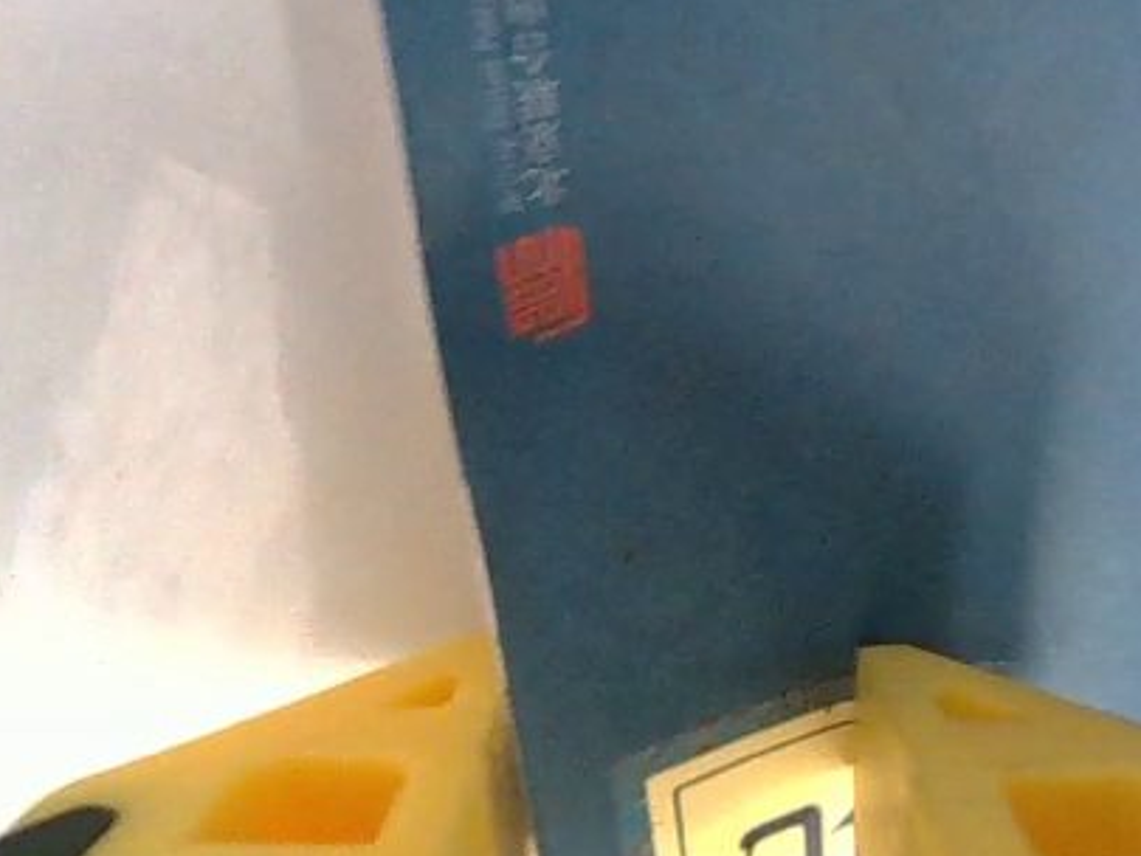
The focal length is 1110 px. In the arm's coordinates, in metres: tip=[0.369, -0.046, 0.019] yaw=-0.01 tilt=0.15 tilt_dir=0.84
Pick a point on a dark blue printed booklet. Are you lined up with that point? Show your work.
Dark blue printed booklet: pixel (998, 77)
Where the gripper would land: (706, 699)
Gap right in the image ≈ 0.021 m
Gap up in the image ≈ 0.052 m
Image right, in the arm's axes = (cos(yaw), sin(yaw)) = (cos(-0.01), sin(-0.01)) = (1.000, -0.010)
Image up, in the arm's axes = (-sin(yaw), cos(yaw)) = (0.010, 1.000)
Move = gap right · image right + gap up · image up = 0.021 · (1.000, -0.010) + 0.052 · (0.010, 1.000) = (0.022, 0.052) m
Target = tip + move = (0.369, -0.046) + (0.022, 0.052) = (0.391, 0.006) m
Distance to move = √(0.022² + 0.052²) = 0.056 m
Lined up (within 0.02 m)? 0.056 ≥ 0.02, so no
